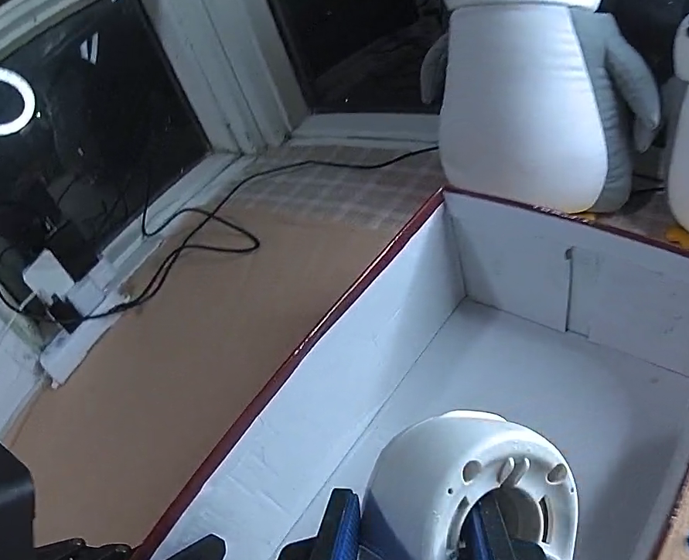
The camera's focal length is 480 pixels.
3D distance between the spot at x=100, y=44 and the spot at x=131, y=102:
10.2 cm.
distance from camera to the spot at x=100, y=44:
52.4 cm.
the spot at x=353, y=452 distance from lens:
29.4 cm.
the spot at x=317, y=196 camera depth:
55.0 cm.
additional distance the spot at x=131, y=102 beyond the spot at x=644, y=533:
39.4 cm.
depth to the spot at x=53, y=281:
48.2 cm.
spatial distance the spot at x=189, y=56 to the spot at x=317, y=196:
29.6 cm.
